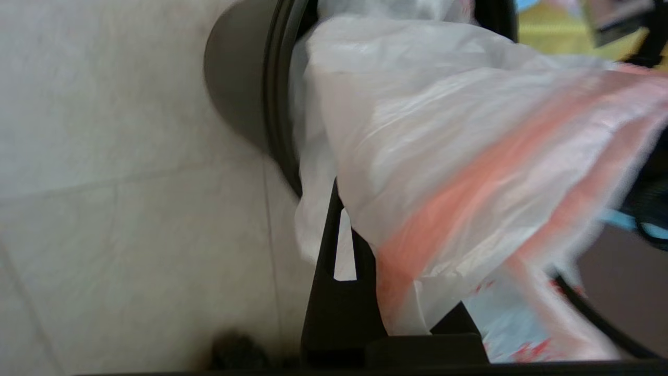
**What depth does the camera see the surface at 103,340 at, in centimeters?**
I'd say 44.4 centimeters.

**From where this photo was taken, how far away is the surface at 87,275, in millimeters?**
Its depth is about 412 millimeters.

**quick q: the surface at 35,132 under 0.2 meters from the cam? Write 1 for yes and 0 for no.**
0

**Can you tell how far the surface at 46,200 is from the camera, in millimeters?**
I'd say 368 millimeters.

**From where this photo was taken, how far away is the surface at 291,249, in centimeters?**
It's roughly 55.7 centimeters from the lens.

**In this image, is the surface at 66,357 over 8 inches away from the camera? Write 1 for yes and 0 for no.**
1

